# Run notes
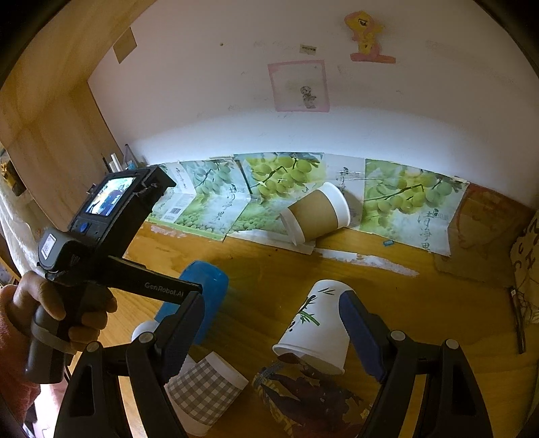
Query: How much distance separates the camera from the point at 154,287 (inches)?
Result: 5.4 in
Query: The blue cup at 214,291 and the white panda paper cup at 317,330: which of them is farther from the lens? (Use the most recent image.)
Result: the blue cup
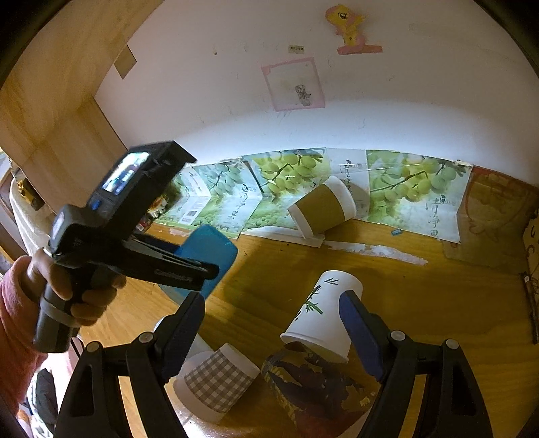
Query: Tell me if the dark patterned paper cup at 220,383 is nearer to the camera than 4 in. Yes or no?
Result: no
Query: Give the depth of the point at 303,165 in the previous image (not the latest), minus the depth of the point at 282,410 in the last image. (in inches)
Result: 5.0 in
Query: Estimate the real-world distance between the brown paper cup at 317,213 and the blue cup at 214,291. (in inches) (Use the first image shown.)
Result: 6.3 in
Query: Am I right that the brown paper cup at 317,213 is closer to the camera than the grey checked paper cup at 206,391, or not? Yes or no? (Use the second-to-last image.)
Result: no
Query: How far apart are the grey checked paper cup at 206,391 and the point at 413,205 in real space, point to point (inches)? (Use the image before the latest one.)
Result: 13.6 in
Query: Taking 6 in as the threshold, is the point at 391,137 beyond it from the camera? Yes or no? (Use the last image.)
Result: yes
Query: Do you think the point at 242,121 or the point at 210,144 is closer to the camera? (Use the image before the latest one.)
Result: the point at 242,121
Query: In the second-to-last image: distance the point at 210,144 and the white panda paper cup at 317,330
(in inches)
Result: 13.0 in
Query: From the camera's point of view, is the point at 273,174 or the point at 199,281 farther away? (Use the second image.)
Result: the point at 273,174
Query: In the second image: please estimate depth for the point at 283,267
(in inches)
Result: 11.6 in
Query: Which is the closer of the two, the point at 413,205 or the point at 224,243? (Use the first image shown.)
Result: the point at 413,205
